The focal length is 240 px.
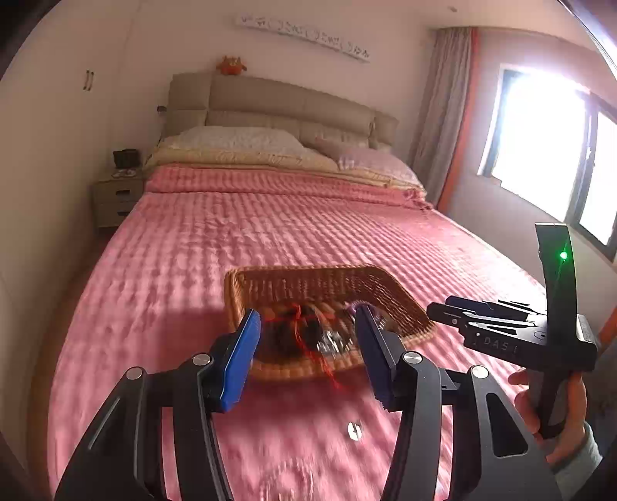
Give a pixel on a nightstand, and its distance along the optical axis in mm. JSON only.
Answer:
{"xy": [115, 196], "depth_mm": 1128}

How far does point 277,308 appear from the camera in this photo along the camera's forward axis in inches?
14.56

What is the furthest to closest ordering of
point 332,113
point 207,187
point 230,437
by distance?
point 332,113 → point 207,187 → point 230,437

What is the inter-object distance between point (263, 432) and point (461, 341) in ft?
1.287

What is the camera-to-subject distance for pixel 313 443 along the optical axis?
7.74 inches

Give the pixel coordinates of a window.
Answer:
(555, 185)

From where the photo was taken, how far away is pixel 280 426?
20.9 centimetres

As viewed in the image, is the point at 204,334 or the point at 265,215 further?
the point at 265,215

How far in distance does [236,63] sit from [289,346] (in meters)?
1.817

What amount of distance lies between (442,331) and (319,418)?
30.7 centimetres

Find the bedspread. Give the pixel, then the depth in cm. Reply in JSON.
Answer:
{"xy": [231, 239], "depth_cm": 53.8}

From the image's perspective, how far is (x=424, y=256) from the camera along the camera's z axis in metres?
0.696

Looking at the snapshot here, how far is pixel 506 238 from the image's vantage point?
145.5cm

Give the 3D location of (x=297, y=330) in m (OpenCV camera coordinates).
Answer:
(-0.013, 0.093, 0.283)

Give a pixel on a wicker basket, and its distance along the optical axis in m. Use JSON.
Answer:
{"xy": [328, 279], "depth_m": 0.404}

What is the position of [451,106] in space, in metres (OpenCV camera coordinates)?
(1.341, -1.392, 1.602)

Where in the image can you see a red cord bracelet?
[304, 339]

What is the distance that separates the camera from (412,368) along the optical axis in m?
0.070

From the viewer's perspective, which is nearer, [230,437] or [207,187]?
[230,437]

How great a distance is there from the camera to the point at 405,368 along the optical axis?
7.2 centimetres

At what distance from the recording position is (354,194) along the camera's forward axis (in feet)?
3.810

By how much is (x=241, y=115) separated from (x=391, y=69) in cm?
148.0
